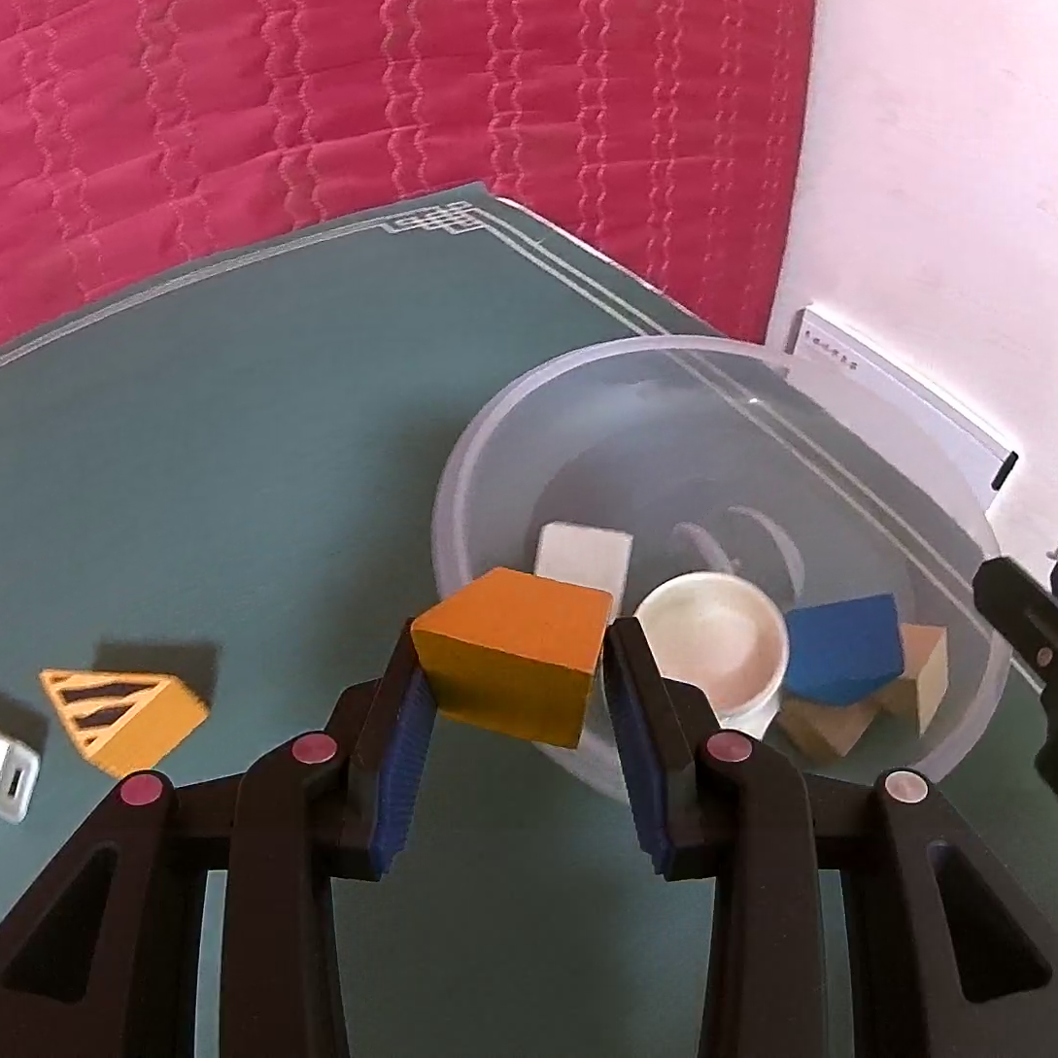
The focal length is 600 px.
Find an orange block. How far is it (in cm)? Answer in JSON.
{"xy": [510, 652], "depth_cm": 9.5}
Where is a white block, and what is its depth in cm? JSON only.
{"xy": [574, 556], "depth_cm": 19.6}
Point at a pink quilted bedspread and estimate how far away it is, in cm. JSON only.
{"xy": [116, 51], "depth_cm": 28.4}
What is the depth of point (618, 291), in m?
0.38
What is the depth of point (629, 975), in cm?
12.2
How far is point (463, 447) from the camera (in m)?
0.22
